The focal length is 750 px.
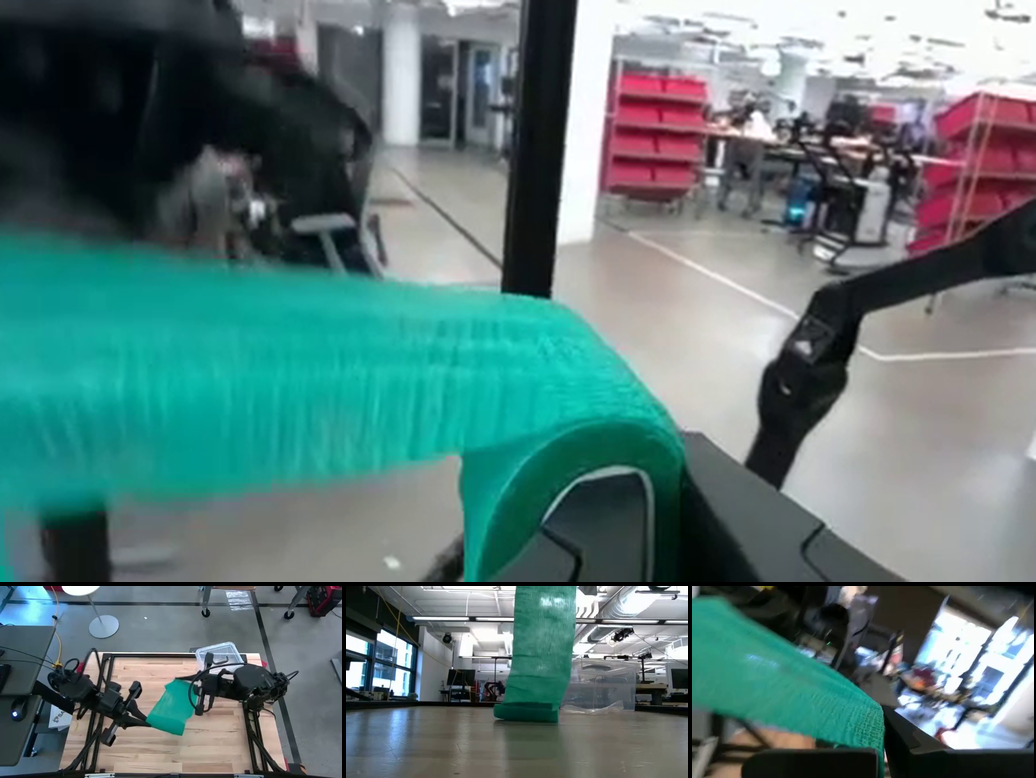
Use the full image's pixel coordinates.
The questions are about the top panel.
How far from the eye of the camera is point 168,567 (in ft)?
7.170

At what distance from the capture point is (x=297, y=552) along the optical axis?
228.4 centimetres

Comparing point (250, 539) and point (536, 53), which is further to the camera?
point (250, 539)

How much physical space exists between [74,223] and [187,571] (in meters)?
2.276

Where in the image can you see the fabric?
(253, 420)

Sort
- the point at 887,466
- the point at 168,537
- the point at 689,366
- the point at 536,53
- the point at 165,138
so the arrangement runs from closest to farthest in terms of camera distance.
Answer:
the point at 165,138 < the point at 536,53 < the point at 168,537 < the point at 887,466 < the point at 689,366

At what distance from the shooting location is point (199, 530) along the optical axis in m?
2.381

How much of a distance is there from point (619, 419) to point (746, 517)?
0.022 meters

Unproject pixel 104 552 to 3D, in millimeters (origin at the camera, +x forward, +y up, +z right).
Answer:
(531, -185, -289)

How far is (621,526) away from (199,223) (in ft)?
0.621

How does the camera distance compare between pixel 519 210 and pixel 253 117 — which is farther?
pixel 519 210

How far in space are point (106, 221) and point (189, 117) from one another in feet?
0.131

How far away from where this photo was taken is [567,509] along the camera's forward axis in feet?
0.254

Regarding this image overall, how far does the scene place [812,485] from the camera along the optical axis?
280.7 centimetres

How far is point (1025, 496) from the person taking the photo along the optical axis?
2.808m

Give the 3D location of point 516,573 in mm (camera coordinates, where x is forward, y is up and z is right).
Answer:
(64, -25, 0)

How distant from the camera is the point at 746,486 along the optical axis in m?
0.082

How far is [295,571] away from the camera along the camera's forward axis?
2.192 m
